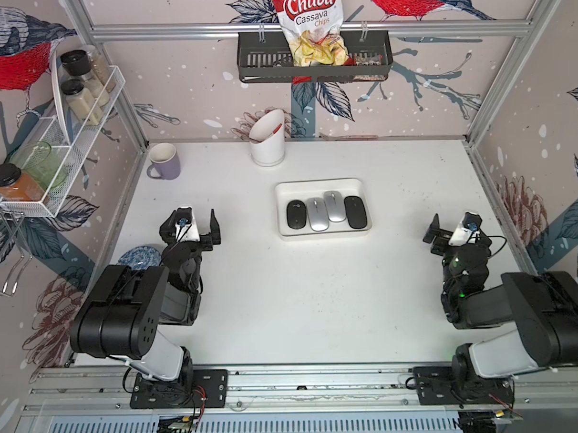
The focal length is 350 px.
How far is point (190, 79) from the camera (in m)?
1.10
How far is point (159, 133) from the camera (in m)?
1.24
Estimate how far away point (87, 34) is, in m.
0.92
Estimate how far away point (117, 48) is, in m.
0.99
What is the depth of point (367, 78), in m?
0.91
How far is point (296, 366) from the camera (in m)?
0.77
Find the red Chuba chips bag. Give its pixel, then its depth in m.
(308, 6), 0.809 m
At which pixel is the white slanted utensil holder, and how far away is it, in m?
(267, 138), 1.055 m
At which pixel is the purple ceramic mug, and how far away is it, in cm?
(165, 162), 103.6 cm
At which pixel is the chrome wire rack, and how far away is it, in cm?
(14, 290), 62.0 cm
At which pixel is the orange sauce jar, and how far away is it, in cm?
(11, 182), 59.6 cm
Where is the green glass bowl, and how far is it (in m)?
(35, 158), 0.715 m
